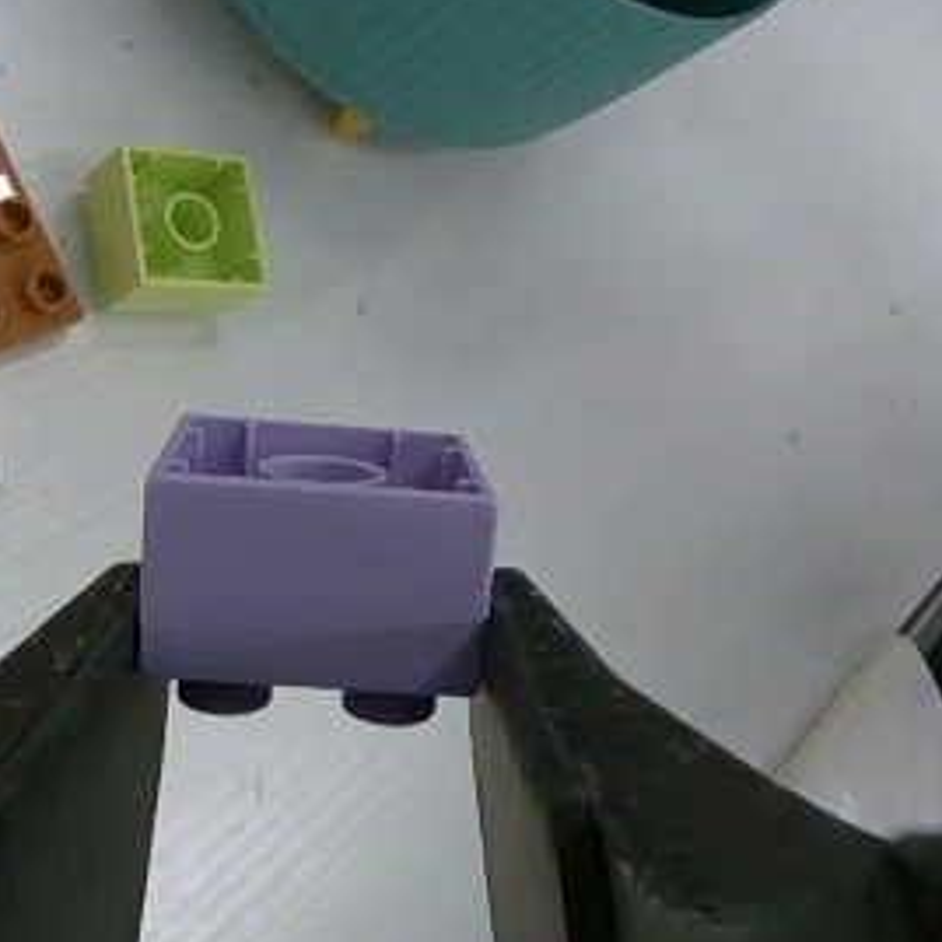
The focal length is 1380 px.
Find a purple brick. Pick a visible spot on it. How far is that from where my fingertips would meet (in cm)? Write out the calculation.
Where the fingertips would meet: pixel (313, 596), depth: about 14.9 cm
Purple brick: pixel (323, 558), depth: about 12.5 cm
Ahead = object depth - fingertip depth = 12.5 - 14.9 = -2.4 cm
Right of the fingertips: about 0.2 cm
Down from the fingertips: about -0.6 cm
Straight-line distance = sqrt(ahead^2 + right^2 + down^2) = sqrt((-2.4)^2 + 0.2^2 + (-0.6)^2) = 2.5 cm
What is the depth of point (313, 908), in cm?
29.8
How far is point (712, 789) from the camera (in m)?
0.085
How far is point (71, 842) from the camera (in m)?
0.099
